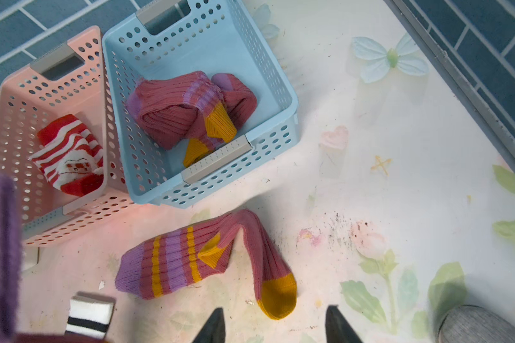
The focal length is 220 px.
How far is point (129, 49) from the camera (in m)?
0.37
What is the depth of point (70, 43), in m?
0.37
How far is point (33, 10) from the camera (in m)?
0.36
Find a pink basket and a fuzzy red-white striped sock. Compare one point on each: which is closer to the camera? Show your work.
Pink basket: at (35, 99), depth ≈ 41.1 cm
Fuzzy red-white striped sock: at (69, 158), depth ≈ 31.9 cm
Depths: 31.9 < 41.1
Closer to the camera: fuzzy red-white striped sock
